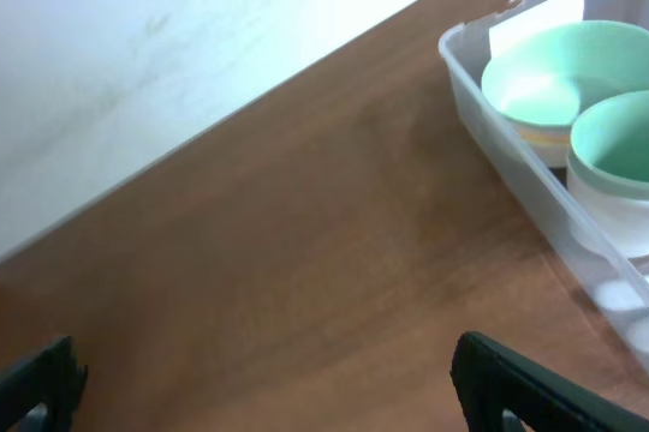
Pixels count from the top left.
<question>What's the lateral misalignment of the container located at [488, 37] relative to the jaws? [cm] Leave out the unit. Use signs: + is left.</question>
<answer>-19.8</answer>
<question>Please estimate how far the container located at [488, 37] lies ahead of the gripper tips along its pointing axis. [cm] Leave out the unit.</question>
<answer>32.1</answer>
